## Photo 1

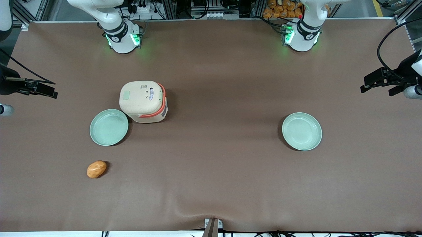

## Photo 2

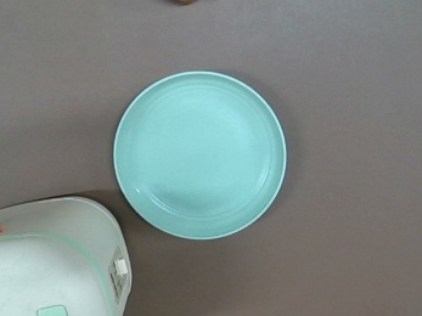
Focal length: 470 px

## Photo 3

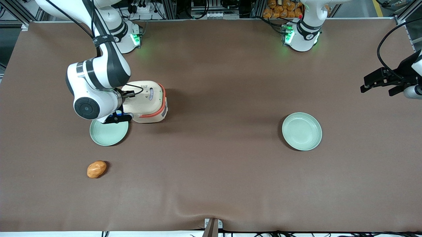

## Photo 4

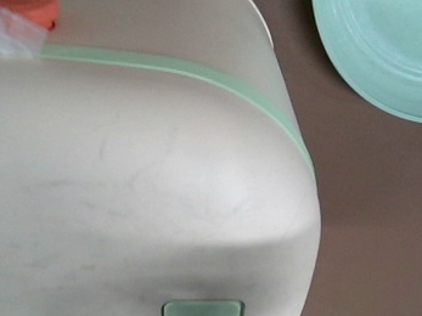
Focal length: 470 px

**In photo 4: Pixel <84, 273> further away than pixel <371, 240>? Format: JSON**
{"answer": false}

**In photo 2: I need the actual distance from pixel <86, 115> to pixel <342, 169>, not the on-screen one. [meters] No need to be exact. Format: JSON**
{"answer_m": 0.31}

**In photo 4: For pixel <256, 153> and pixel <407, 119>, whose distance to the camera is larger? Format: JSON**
{"answer": "pixel <407, 119>"}

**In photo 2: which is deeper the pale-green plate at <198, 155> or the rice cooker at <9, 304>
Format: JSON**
{"answer": "pale-green plate"}

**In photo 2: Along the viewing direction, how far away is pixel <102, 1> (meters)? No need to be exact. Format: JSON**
{"answer_m": 0.54}

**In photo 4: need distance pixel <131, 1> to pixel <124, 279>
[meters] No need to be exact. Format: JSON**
{"answer_m": 0.10}

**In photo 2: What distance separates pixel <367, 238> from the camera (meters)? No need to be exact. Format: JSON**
{"answer_m": 0.59}

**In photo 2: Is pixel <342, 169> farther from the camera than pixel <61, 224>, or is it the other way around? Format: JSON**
{"answer": "pixel <342, 169>"}

